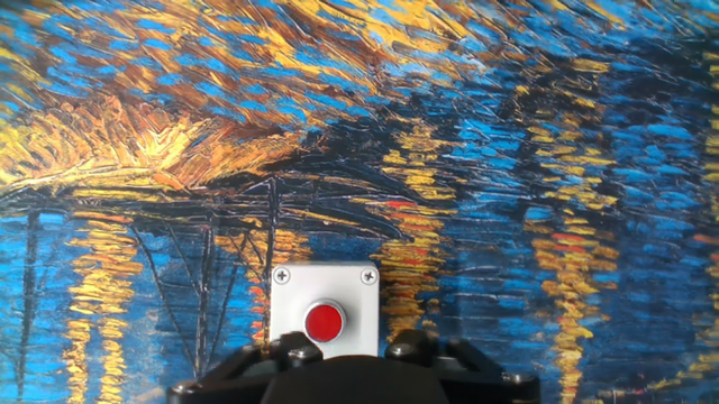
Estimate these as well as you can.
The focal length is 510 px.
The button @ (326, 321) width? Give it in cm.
2.3
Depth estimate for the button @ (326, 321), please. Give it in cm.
30.9
